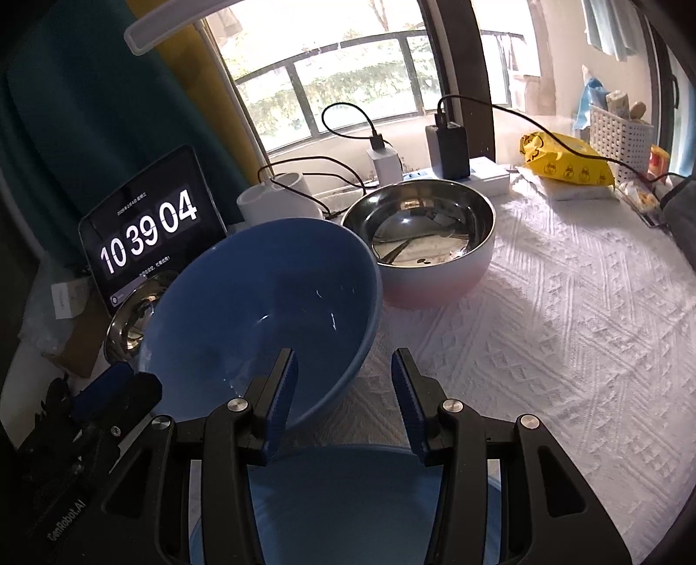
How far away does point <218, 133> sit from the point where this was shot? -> Roughly 286 mm from the viewpoint.
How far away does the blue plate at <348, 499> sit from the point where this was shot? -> Roughly 116 mm from the viewpoint.
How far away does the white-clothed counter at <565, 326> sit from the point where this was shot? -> Roughly 153 mm from the viewpoint.
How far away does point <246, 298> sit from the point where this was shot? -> Roughly 215 mm from the viewpoint.
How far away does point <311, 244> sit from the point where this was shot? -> Roughly 196 mm from the viewpoint.
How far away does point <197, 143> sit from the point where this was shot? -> Roughly 285 mm from the viewpoint.
